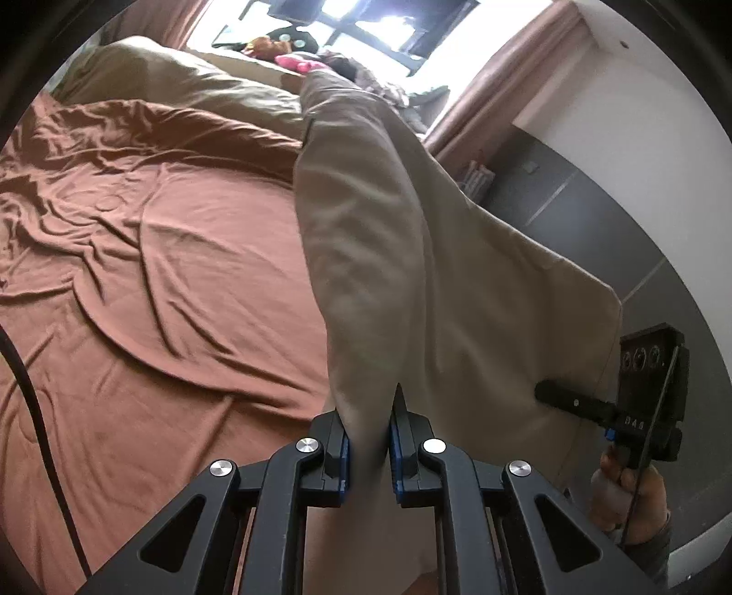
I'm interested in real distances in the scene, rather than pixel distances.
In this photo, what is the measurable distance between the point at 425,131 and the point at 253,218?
5.171ft

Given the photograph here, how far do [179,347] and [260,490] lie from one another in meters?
0.26

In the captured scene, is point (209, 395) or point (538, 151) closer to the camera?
point (209, 395)

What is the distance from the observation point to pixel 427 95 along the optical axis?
1.44 metres

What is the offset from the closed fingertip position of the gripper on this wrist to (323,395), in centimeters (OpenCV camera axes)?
(-5.2, 5.8, 18.3)

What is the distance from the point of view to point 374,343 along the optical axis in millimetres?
95

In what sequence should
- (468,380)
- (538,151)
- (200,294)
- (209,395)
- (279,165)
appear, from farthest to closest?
(538,151) > (279,165) > (200,294) > (209,395) > (468,380)

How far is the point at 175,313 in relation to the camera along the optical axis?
26.3cm

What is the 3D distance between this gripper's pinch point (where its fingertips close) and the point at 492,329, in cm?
9.7

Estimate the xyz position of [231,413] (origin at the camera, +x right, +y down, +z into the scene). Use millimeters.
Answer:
(-135, 97, 240)

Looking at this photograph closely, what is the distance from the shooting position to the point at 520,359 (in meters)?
0.18

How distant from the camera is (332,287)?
0.326 feet

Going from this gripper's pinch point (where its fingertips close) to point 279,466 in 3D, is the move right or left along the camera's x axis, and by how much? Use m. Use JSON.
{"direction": "left", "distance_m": 0.024}

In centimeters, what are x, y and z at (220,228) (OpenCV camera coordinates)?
(-23.4, -13.8, 38.4)

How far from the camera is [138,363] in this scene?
0.677 feet

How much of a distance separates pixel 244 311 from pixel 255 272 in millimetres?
75

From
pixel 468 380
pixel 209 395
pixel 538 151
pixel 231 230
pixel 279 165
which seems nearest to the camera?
pixel 468 380

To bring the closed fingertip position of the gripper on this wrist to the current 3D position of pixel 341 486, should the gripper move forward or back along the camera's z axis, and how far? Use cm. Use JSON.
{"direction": "back", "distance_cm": 6.5}

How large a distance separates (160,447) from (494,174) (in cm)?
191.0

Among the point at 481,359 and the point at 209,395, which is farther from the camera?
the point at 209,395

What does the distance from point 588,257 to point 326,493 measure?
156.7 cm

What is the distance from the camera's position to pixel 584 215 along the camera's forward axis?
42.92 inches

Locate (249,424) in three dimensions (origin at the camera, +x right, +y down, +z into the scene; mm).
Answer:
(-118, 107, 244)

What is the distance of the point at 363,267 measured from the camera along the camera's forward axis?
101 millimetres

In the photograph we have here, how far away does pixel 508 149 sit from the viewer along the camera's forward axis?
4.734 feet

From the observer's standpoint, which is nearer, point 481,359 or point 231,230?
point 481,359

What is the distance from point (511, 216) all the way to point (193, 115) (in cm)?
164.8
